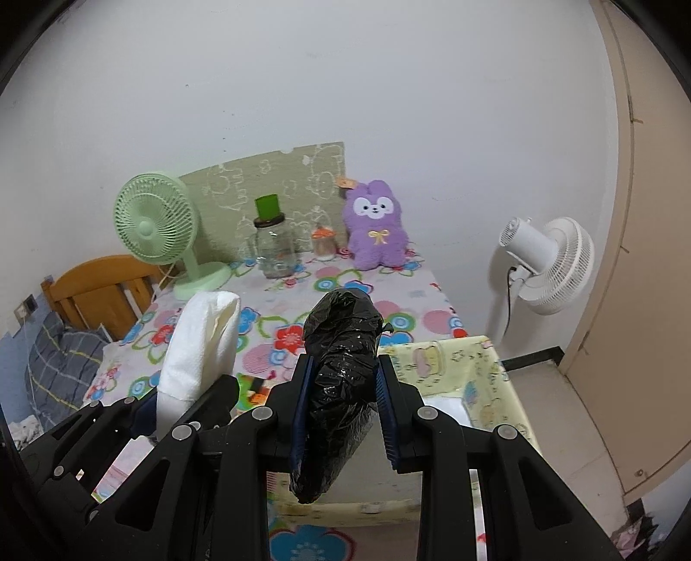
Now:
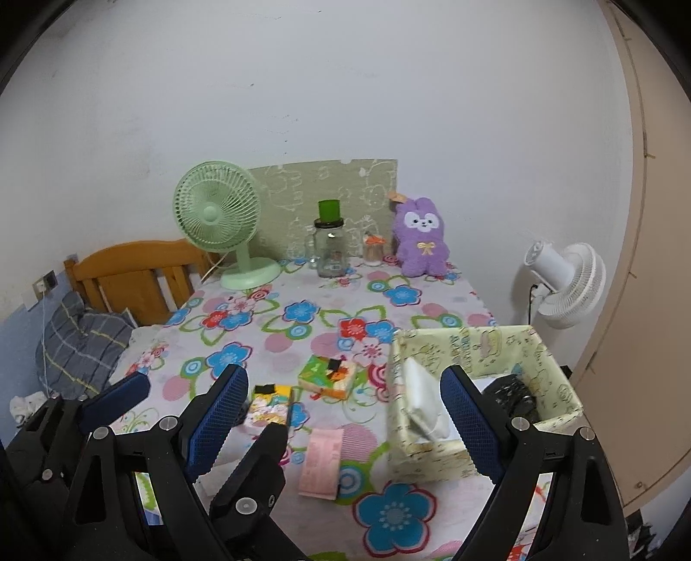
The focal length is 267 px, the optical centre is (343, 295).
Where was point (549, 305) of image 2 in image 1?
[531, 289]
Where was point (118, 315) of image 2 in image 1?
[93, 332]
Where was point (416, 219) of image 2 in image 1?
[366, 205]
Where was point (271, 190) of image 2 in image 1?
[215, 191]
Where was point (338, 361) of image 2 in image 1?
[261, 381]
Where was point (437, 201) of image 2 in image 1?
[392, 182]
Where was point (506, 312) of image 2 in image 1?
[485, 294]
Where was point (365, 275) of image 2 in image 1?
[314, 272]
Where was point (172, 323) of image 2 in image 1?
[126, 341]
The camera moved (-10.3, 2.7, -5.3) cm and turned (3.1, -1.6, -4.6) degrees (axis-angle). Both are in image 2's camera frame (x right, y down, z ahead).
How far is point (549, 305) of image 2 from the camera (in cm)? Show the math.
Match in image 1: (531, 289)
Lens distortion: too large to triangulate
Depth ≈ 63.7 cm
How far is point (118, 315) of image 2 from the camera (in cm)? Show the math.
Match in image 1: (93, 332)
Lens distortion: too large to triangulate
Depth ≈ 81.9 cm
